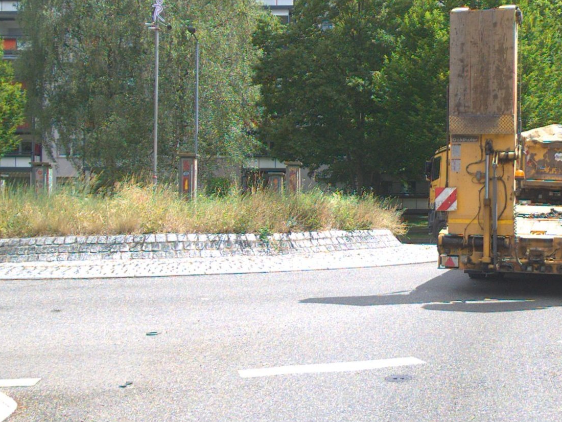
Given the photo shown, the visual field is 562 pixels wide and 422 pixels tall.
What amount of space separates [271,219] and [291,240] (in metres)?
0.58

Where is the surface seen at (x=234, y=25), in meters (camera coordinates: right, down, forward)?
(-2.22, -8.56, 40.14)

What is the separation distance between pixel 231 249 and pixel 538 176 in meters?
9.19

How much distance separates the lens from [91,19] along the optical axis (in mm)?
37996

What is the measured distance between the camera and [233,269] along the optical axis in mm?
12841

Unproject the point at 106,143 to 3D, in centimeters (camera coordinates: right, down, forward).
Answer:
(-787, -294, 3835)

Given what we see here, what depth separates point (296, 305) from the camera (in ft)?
31.4

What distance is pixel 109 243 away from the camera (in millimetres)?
14445

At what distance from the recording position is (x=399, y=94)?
104 ft

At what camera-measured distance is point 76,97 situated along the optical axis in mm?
41055

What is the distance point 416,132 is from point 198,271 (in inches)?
784

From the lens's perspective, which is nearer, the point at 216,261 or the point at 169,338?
the point at 169,338

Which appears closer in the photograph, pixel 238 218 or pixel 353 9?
pixel 238 218

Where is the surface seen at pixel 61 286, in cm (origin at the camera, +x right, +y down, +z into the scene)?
(-294, 96, 1151)

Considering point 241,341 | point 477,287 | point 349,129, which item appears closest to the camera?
point 241,341

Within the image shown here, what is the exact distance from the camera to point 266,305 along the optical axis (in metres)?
9.65

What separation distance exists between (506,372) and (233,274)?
22.1 ft

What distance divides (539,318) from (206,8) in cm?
3298

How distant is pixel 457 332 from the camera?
25.6 ft

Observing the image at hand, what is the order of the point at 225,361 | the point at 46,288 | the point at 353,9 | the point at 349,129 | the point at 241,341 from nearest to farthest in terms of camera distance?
1. the point at 225,361
2. the point at 241,341
3. the point at 46,288
4. the point at 349,129
5. the point at 353,9

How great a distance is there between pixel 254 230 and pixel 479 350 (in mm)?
8783

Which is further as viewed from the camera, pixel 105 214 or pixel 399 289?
pixel 105 214

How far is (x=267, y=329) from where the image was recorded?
26.7 feet
